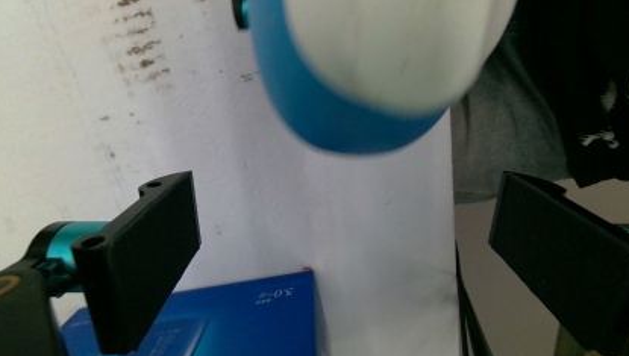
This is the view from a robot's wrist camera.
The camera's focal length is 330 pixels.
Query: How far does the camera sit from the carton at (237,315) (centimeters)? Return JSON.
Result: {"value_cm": 28.5}
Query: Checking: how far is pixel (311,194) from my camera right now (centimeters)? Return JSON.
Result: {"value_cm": 30.6}
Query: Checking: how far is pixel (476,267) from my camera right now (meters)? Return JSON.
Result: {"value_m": 1.118}
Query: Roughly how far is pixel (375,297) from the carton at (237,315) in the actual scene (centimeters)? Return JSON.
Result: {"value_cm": 14.7}
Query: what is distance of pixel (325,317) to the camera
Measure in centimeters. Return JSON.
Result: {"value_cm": 35.6}
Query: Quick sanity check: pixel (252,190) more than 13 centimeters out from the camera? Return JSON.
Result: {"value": true}
